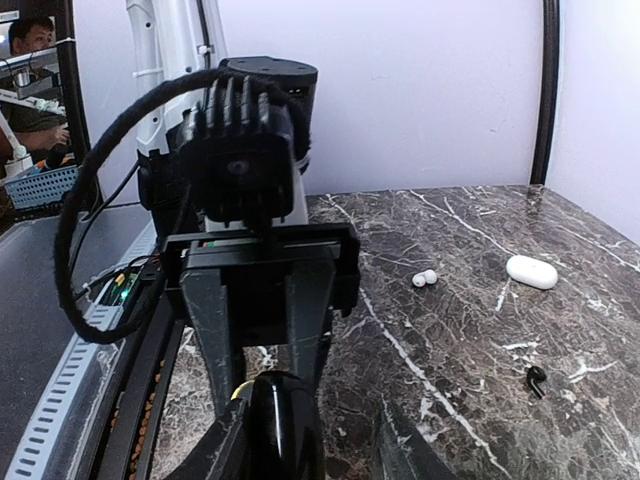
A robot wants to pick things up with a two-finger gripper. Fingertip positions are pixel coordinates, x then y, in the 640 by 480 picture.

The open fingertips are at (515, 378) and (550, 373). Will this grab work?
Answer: Yes

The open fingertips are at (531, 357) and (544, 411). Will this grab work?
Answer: Yes

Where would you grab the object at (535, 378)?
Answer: [[522, 404], [542, 360]]

